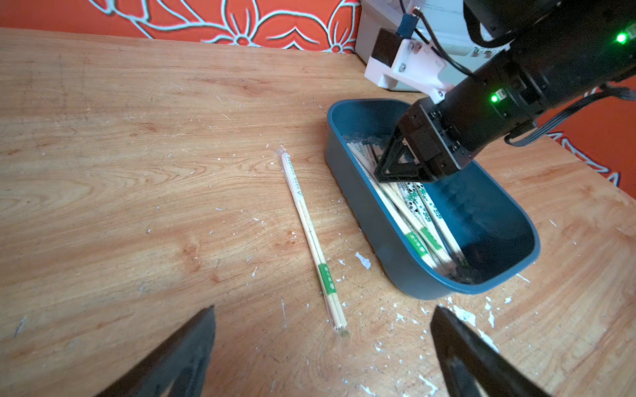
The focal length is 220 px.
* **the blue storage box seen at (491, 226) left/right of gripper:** Right.
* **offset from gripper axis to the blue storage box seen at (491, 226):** 0.203 m right, 0.065 m down.
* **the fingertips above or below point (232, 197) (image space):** Below.
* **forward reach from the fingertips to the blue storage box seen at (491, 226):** 0.156 m.
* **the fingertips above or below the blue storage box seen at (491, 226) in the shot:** Below.
